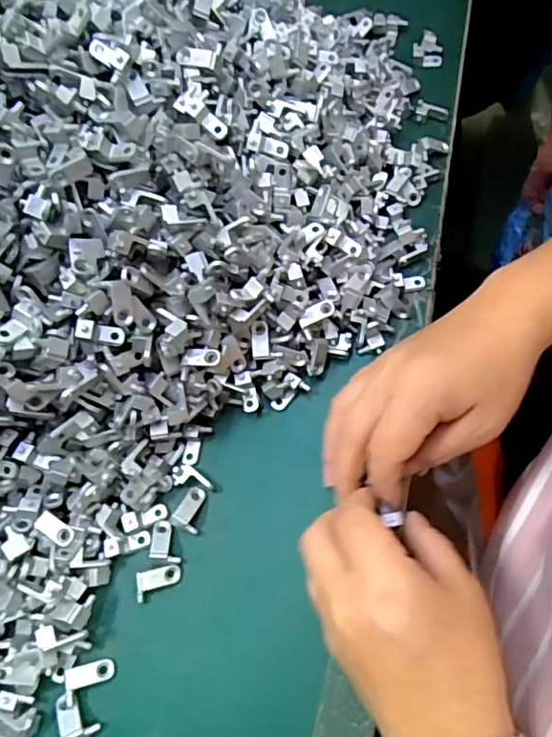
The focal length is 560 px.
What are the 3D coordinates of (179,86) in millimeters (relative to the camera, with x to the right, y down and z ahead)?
(-51, -154, 317)

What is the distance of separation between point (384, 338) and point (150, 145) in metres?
0.176

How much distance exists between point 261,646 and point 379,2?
53.3 cm

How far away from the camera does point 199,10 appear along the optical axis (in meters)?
0.358

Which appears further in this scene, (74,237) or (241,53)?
(241,53)

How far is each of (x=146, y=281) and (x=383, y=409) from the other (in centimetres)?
14.0

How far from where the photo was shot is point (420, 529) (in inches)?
11.27

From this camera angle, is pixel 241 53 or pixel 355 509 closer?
pixel 355 509

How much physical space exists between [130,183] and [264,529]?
0.202 meters

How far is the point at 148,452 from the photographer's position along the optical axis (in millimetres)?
339

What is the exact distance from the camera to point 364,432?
29.2 cm

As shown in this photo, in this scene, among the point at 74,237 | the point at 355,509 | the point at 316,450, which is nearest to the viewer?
the point at 355,509

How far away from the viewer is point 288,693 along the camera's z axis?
29.1cm

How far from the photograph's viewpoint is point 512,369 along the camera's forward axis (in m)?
0.281

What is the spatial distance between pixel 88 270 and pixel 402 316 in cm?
18.9

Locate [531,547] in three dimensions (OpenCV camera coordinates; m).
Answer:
(0.155, 0.108, 0.324)

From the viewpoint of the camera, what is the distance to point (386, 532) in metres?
0.255

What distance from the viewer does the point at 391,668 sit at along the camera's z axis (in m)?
0.226

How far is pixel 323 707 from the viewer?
285 mm

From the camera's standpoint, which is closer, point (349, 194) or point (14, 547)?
point (14, 547)

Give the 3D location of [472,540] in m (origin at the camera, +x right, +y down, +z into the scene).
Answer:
(0.160, 0.139, 0.439)

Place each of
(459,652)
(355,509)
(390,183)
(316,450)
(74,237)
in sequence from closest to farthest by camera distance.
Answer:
(459,652), (355,509), (74,237), (316,450), (390,183)

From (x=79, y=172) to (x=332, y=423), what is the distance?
0.611 ft
